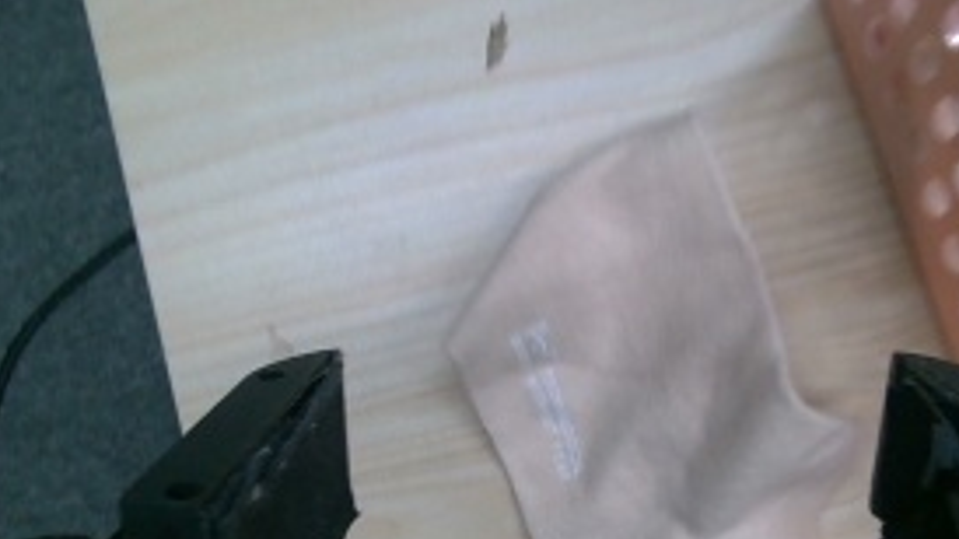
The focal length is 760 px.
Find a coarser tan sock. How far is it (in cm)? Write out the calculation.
Location: (677, 463)
Edges: (520, 494), (788, 383)
Span in the image = √((788 - 520)² + (494 - 383)²) = 290 px
Physical span ≈ 7.9 cm
Depth = focal length × physical span / span in the image = 760 × 7.9 / 290 = 20.7 cm
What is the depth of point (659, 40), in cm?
21.9
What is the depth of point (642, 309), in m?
0.210
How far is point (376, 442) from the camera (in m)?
0.206
